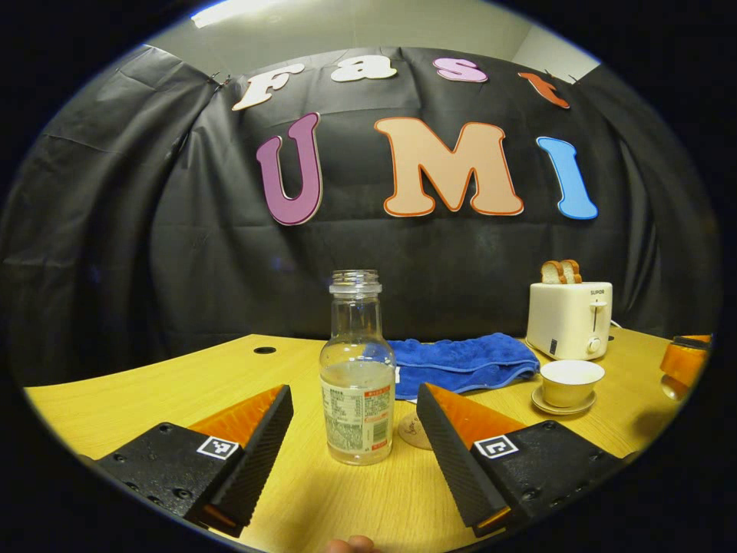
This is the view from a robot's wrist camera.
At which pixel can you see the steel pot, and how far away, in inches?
This photo doesn't show any steel pot.
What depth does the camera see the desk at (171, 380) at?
11.5 inches.
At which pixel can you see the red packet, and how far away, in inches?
I can't see the red packet here.
